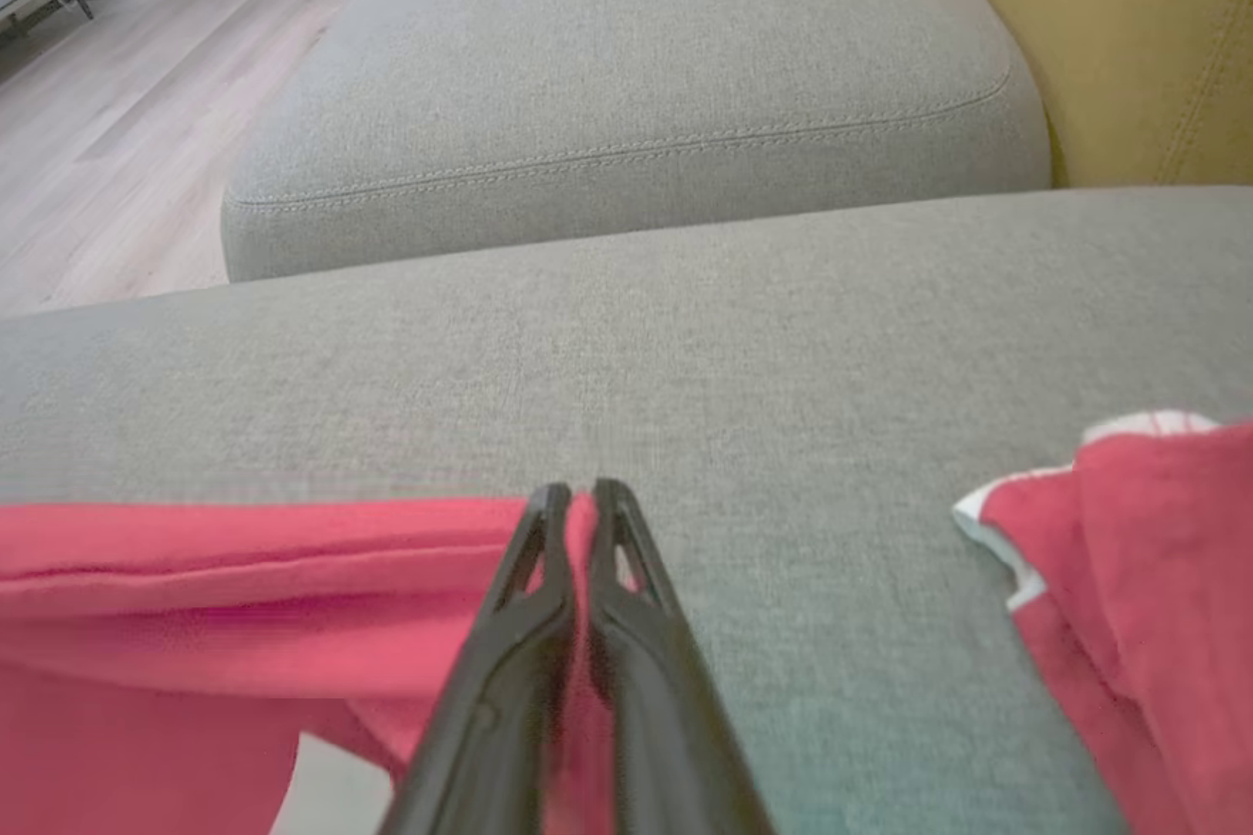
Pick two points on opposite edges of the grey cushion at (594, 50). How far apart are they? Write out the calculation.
Physical span ≈ 48.5 cm
Endpoints: (286, 86), (987, 6)
Span in pixels = √((987 - 286)² + (86 - 6)²) = 706 px
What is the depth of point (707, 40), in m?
0.425
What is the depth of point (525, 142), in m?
0.420
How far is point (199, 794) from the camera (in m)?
0.148
